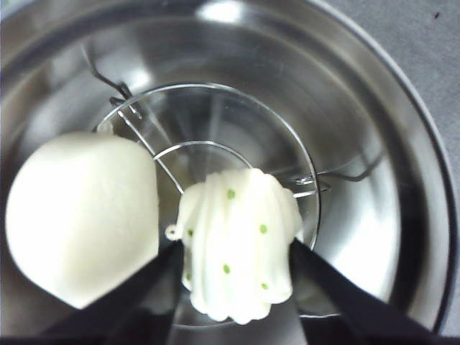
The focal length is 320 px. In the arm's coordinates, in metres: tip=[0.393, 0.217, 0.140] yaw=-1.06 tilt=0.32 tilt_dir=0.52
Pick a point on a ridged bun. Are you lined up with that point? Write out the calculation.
Ridged bun: at (241, 244)
Spot straight below the gripper: (238, 249)
Offset right in the image ≈ 0.001 m
Offset up in the image ≈ 0.005 m
Image right, in the arm's axes = (cos(yaw), sin(yaw)) = (cos(-1.06), sin(-1.06)) = (0.489, -0.872)
Image up, in the arm's axes = (-sin(yaw), cos(yaw)) = (0.872, 0.489)
Move = offset right · image right + offset up · image up = 0.001 · (0.489, -0.872) + 0.005 · (0.872, 0.489) = (0.005, 0.002) m
Goal = tip + move = (0.393, 0.217) + (0.005, 0.002) = (0.398, 0.219) m
Length of the move = √(0.005² + 0.002²) = 0.005 m
Lined up (within 0.02 m)? 0.005 < 0.02, so yes
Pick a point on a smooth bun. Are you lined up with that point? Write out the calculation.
Smooth bun: at (80, 215)
Spot straight below the gripper: (238, 249)
Offset right in the image ≈ -0.053 m
Offset up in the image ≈ 0.015 m
Image right, in the arm's axes = (cos(yaw), sin(yaw)) = (cos(-1.06), sin(-1.06)) = (0.489, -0.872)
Image up, in the arm's axes = (-sin(yaw), cos(yaw)) = (0.872, 0.489)
Move = offset right · image right + offset up · image up = -0.053 · (0.489, -0.872) + 0.015 · (0.872, 0.489) = (-0.013, 0.054) m
Goal = tip + move = (0.393, 0.217) + (-0.013, 0.054) = (0.380, 0.271) m
Length of the move = √((-0.013)² + 0.054²) = 0.056 m
Lined up (within 0.02 m)? 0.056 ≥ 0.02, so no
